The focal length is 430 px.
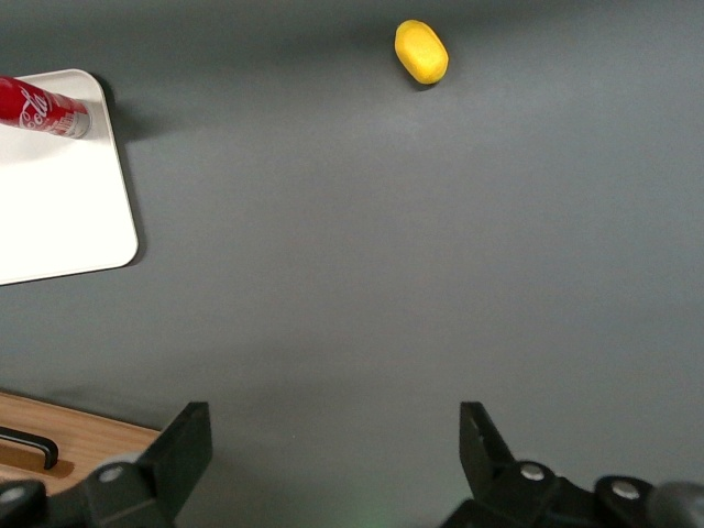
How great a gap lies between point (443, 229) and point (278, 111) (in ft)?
0.926

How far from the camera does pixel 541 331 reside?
63.5cm

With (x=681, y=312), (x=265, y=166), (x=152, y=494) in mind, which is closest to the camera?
(x=152, y=494)

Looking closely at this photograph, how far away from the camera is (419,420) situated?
0.654 meters

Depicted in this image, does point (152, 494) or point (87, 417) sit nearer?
point (152, 494)

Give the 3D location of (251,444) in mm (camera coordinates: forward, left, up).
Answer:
(657, 165, -281)

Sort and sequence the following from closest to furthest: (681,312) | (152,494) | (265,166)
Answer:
(152,494), (265,166), (681,312)

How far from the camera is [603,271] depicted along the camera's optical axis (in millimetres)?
622

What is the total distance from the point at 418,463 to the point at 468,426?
60.4cm

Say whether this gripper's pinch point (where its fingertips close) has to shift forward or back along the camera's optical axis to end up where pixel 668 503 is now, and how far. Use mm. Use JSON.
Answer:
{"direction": "back", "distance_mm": 69}

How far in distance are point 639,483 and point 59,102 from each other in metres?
0.662

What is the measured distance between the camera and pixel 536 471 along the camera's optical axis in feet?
0.310

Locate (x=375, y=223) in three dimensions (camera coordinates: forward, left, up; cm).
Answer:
(60.5, -2.6, 5.8)

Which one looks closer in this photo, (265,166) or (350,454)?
(265,166)

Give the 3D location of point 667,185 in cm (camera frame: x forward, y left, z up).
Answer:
(60.4, -44.6, 11.4)

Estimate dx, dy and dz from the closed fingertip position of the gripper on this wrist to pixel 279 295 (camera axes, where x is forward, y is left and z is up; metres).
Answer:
(0.464, 0.103, 0.008)

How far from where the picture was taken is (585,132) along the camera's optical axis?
59.0cm

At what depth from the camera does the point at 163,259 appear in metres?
0.609

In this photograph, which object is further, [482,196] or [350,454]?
[350,454]

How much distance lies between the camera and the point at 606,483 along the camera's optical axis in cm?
9.2

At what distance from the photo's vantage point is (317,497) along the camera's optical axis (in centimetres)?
67.3

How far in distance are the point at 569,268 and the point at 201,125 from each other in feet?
1.846

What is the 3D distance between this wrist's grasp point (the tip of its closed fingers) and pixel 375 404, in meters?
0.521

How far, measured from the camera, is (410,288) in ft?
2.037

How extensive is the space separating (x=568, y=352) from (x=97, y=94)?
2.522 ft

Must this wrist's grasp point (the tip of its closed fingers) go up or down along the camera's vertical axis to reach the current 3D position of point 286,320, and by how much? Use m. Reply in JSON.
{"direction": "down", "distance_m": 0.029}

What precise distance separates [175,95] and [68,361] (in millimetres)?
424
